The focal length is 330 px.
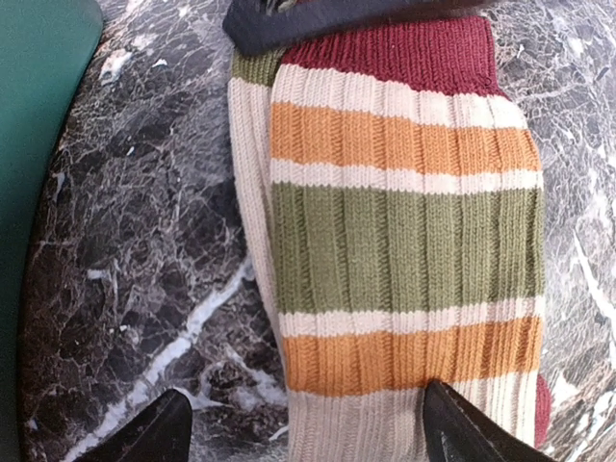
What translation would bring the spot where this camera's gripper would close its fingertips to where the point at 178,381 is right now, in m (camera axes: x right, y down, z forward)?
(-0.044, -0.003, 0.008)

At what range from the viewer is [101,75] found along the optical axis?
10.7cm

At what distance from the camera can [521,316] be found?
0.082 metres

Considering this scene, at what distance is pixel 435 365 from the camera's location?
8.8 cm

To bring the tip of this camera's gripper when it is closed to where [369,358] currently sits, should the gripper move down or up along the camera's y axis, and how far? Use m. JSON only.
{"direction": "up", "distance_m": 0.018}

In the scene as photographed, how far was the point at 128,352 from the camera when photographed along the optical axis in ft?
0.334

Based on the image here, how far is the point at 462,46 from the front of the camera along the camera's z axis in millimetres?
91

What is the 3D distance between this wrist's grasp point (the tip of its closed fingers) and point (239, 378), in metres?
0.024

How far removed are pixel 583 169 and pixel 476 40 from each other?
66mm

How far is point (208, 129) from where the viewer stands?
0.103 metres

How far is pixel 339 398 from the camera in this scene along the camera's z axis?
89 mm

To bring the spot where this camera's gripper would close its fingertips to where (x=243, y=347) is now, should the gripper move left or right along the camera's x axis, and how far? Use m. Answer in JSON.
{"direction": "left", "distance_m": 0.021}

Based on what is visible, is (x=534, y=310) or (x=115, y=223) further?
(x=115, y=223)

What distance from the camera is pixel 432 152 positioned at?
0.088 m

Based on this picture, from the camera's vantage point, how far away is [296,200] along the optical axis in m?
0.089

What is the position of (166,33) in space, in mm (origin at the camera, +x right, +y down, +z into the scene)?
(-52, -78, 106)

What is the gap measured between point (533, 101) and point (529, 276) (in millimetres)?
69

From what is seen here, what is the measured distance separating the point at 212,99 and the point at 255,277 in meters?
0.061

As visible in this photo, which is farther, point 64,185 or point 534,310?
point 64,185

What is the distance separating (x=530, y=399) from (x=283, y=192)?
4.07 inches

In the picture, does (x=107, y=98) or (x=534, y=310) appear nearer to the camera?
(x=534, y=310)

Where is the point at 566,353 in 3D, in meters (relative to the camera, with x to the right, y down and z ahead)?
(0.104, 0.048, 0.094)

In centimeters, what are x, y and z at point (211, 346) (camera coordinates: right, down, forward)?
(-2.9, 3.7, 10.1)

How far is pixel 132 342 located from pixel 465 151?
12.6 centimetres
